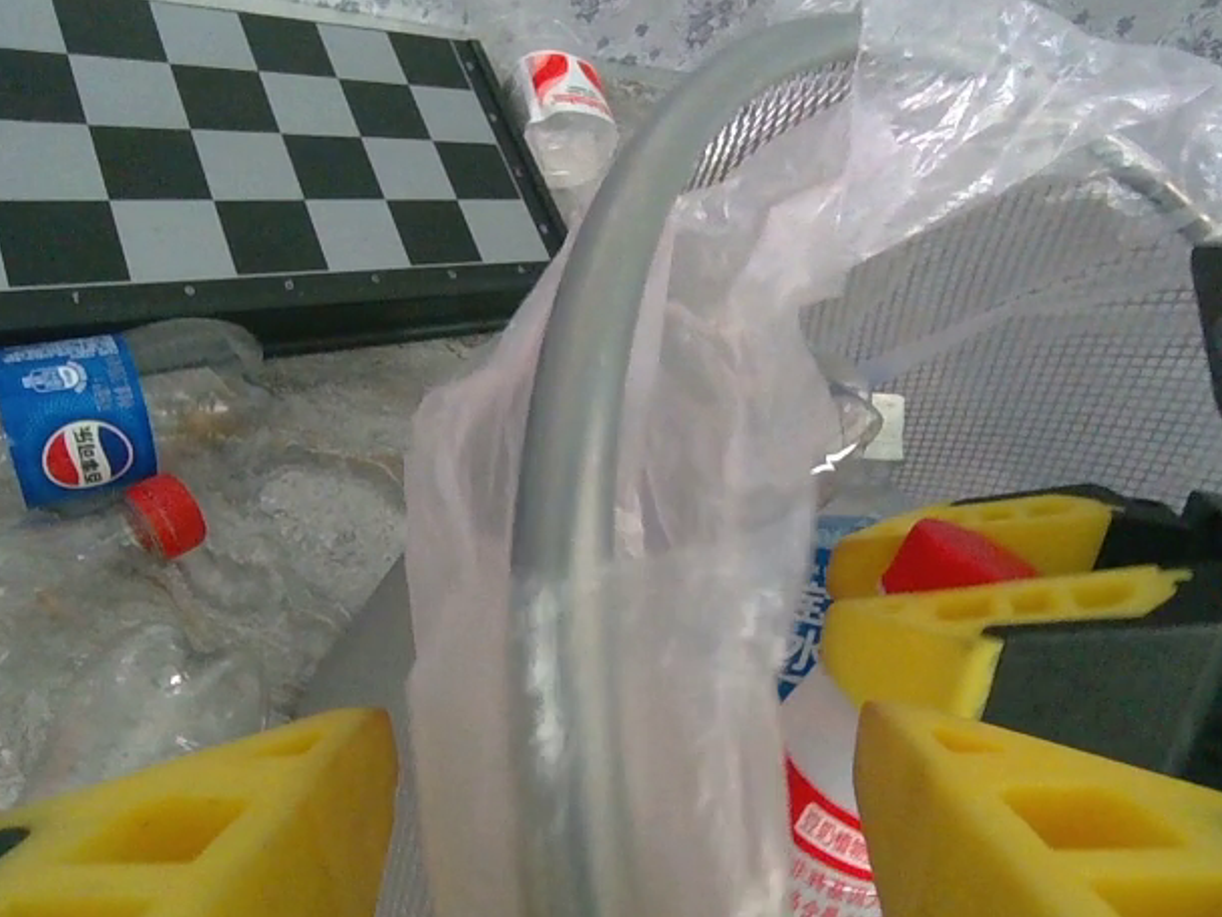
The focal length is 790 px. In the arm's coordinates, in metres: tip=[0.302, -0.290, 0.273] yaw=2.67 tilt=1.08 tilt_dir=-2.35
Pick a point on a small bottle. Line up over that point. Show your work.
Small bottle: pixel (67, 421)
Where the gripper would land: (295, 865)
Error right in the picture ~ -0.104 m
Error up in the picture ~ 0.127 m
Picture right, in the arm's axes = (cos(yaw), sin(yaw)) = (cos(2.67), sin(2.67)) = (-0.891, 0.454)
Picture up, in the arm's axes = (-sin(yaw), cos(yaw)) = (-0.454, -0.891)
Move = error right * picture right + error up * picture up = -0.104 * (-0.891, 0.454) + 0.127 * (-0.454, -0.891) = (0.035, -0.160) m
New position = tip + move = (0.302, -0.290) + (0.035, -0.160) = (0.337, -0.450) m
Length of the move = sqrt(0.035**2 + (-0.160)**2) = 0.164 m
Already lined up (within 0.02 m)? 0.164 >= 0.02, so no
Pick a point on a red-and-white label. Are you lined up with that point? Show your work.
Red-and-white label: pixel (557, 83)
Where the gripper would land: (295, 865)
Error right in the picture ~ 0.056 m
Error up in the picture ~ 0.408 m
Picture right, in the arm's axes = (cos(yaw), sin(yaw)) = (cos(2.67), sin(2.67)) = (-0.891, 0.454)
Picture up, in the arm's axes = (-sin(yaw), cos(yaw)) = (-0.454, -0.891)
Move = error right * picture right + error up * picture up = 0.056 * (-0.891, 0.454) + 0.408 * (-0.454, -0.891) = (-0.235, -0.338) m
New position = tip + move = (0.302, -0.290) + (-0.235, -0.338) = (0.067, -0.628) m
Length of the move = sqrt((-0.235)**2 + (-0.338)**2) = 0.412 m
Lined up (within 0.02 m)? 0.412 >= 0.02, so no
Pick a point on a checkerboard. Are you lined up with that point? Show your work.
Checkerboard: pixel (312, 184)
Where the gripper would land: (295, 865)
Error right in the picture ~ -0.054 m (measured in the arm's xy plane; from this camera angle, the point appears right of the landing spot)
Error up in the picture ~ 0.284 m
Picture right, in the arm's axes = (cos(yaw), sin(yaw)) = (cos(2.67), sin(2.67)) = (-0.891, 0.454)
Picture up, in the arm's axes = (-sin(yaw), cos(yaw)) = (-0.454, -0.891)
Move = error right * picture right + error up * picture up = -0.054 * (-0.891, 0.454) + 0.284 * (-0.454, -0.891) = (-0.081, -0.278) m
New position = tip + move = (0.302, -0.290) + (-0.081, -0.278) = (0.221, -0.568) m
Length of the move = sqrt((-0.081)**2 + (-0.278)**2) = 0.290 m
Lined up (within 0.02 m)? 0.290 >= 0.02, so no
